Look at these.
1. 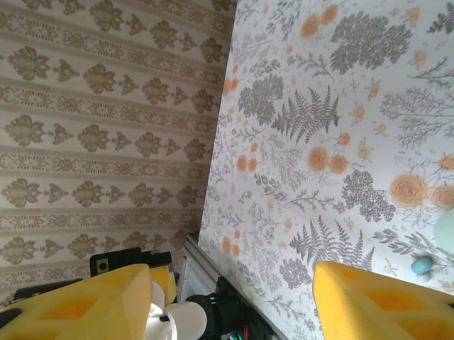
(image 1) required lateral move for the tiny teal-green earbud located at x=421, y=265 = right
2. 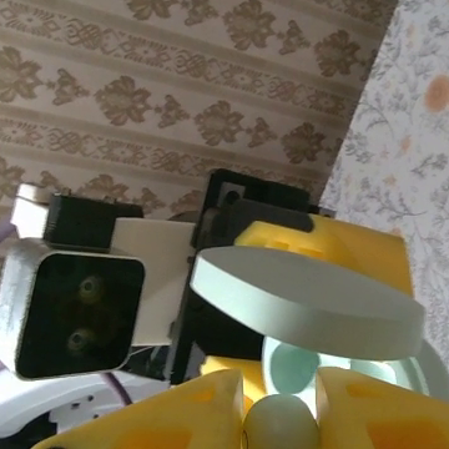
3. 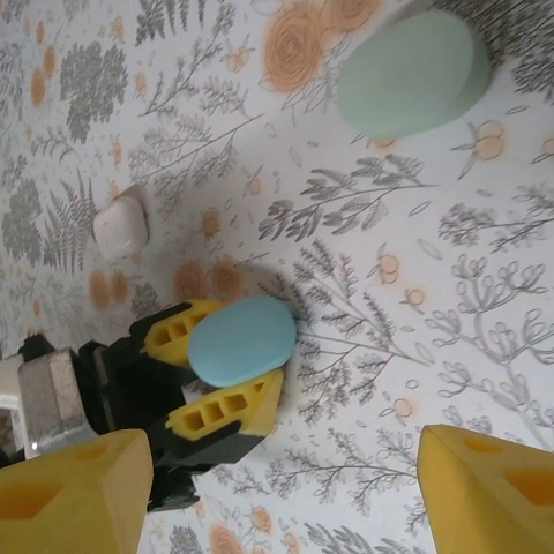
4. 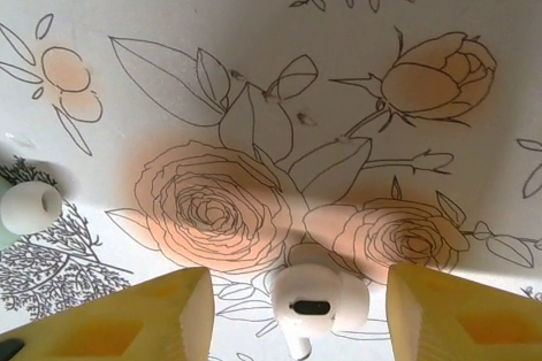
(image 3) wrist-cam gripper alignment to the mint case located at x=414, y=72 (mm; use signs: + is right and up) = +51, +70
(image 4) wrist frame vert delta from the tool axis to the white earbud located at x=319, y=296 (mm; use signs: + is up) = -3
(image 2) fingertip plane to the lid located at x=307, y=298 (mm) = 6
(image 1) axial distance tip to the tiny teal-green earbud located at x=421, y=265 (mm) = 164
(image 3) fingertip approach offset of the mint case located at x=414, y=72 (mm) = 117
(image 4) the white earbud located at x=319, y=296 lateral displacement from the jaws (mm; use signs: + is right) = +4
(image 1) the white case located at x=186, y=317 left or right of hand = left
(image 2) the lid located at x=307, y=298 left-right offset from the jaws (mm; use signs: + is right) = +5
